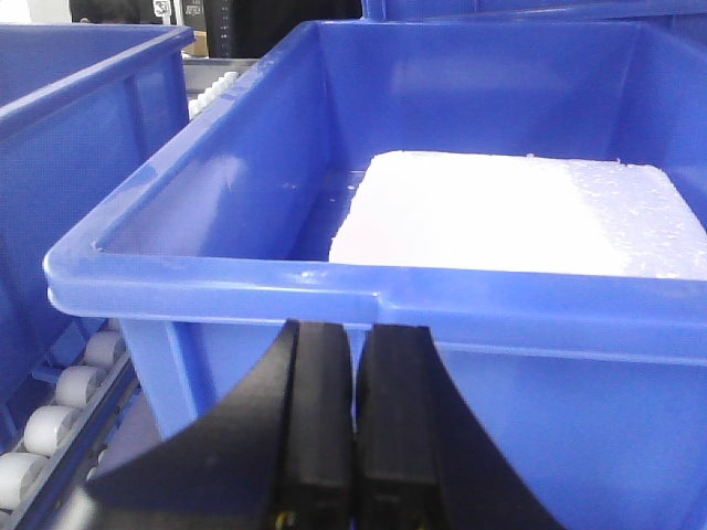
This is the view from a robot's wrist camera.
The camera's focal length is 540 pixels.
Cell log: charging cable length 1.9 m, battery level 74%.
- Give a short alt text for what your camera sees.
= Gripper facing a blue bin holding a white block
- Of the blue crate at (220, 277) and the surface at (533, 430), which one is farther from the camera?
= surface at (533, 430)
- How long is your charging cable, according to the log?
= 1.9 m
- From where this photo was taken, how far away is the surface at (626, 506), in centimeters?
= 21.8
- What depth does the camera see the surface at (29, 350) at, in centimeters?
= 36.0
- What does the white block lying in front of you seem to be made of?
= Polystyrene foam
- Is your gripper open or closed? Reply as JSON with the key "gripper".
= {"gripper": "closed"}
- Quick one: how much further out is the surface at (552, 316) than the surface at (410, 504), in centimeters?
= 8.0
